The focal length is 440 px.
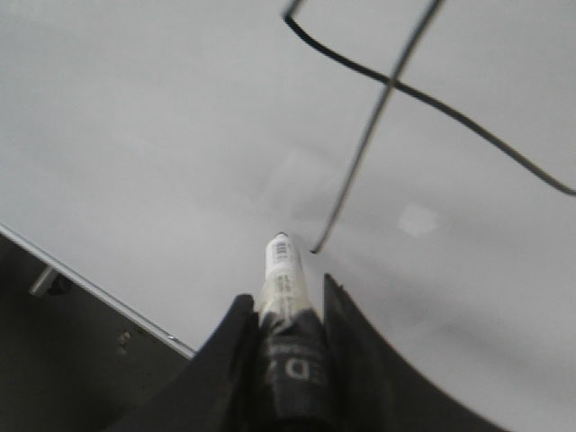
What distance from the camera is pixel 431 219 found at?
19.3 centimetres

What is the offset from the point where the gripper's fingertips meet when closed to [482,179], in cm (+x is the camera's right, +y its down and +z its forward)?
(7.3, -4.2, 5.5)

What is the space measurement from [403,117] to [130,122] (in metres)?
0.166

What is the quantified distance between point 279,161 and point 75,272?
0.305 meters

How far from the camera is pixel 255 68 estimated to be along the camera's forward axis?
0.198 meters

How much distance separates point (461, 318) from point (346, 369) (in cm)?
15.7

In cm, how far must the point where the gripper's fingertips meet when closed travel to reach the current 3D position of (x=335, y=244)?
11.8

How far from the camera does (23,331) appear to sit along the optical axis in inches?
45.58

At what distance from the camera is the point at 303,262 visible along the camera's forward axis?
0.254 m

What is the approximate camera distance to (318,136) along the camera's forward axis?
20.1 centimetres

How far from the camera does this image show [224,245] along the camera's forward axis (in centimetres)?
28.4

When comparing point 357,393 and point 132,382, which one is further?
point 132,382

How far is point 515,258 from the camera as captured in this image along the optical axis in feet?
0.599

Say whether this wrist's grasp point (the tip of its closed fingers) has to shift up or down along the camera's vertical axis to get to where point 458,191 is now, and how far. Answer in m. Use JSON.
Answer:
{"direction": "up", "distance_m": 0.038}

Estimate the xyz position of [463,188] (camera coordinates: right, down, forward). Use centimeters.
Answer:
(7.1, -0.7, 17.8)

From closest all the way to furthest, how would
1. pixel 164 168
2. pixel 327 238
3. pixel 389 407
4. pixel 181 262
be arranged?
1. pixel 389 407
2. pixel 327 238
3. pixel 164 168
4. pixel 181 262

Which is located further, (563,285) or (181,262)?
(181,262)

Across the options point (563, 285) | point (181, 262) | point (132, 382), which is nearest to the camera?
point (563, 285)

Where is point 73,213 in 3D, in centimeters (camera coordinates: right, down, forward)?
(-17.5, 0.7, 36.8)

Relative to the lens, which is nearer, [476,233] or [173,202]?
[476,233]

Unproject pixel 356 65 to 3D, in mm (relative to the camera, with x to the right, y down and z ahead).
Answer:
(28, -54, 173)

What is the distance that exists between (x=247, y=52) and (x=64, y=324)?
3.829 ft

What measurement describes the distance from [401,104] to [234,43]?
79 millimetres

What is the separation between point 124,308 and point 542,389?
0.340m

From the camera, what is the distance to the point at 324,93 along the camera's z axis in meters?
0.187

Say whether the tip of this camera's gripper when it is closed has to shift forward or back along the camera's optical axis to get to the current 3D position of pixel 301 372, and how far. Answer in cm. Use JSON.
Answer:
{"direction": "back", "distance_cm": 4.0}

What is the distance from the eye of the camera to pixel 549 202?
0.163 meters
